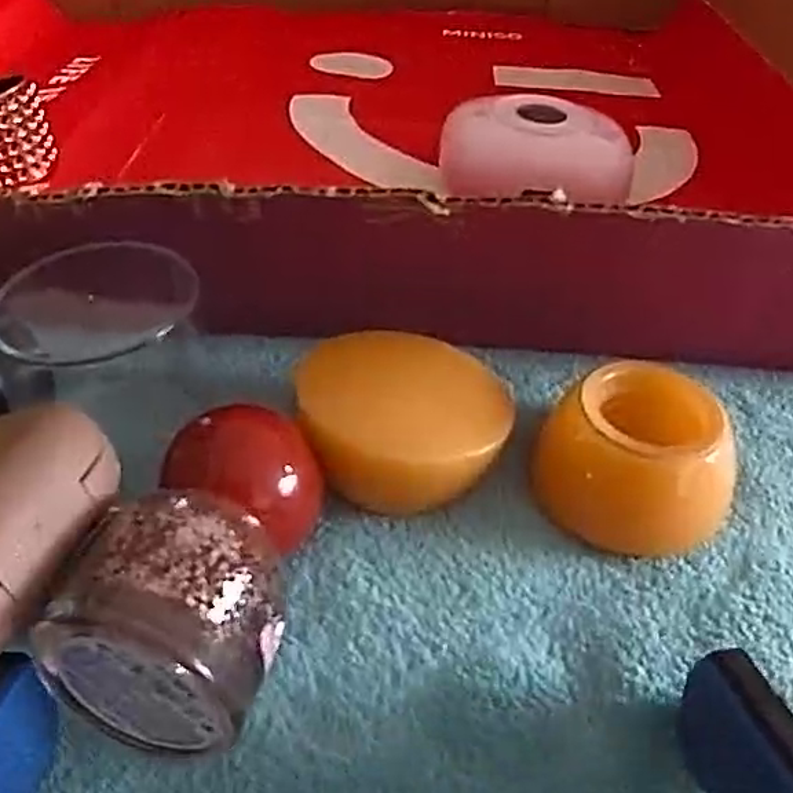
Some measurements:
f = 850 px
Does hugging the right side of the frame give more or less clearance from the red ball than hugging the left side? Answer: More.
If the photo were flipped upside down, which of the glitter jar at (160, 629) or the red ball would end up nearer the bottom edge? Answer: The red ball.
Where should a robot be, right or left of the glitter jar, to push it away from the side edge of the picture it's nearest? Answer: Left.
